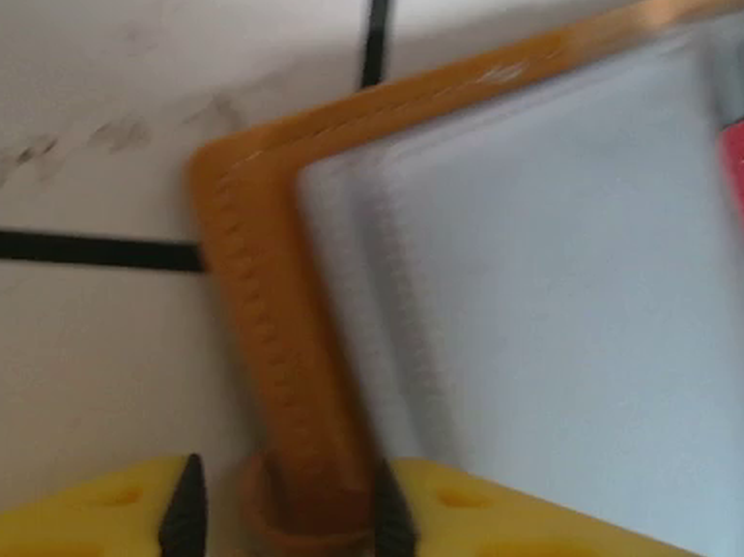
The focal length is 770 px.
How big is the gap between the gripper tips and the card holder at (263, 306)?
I'd put it at 23 millimeters.

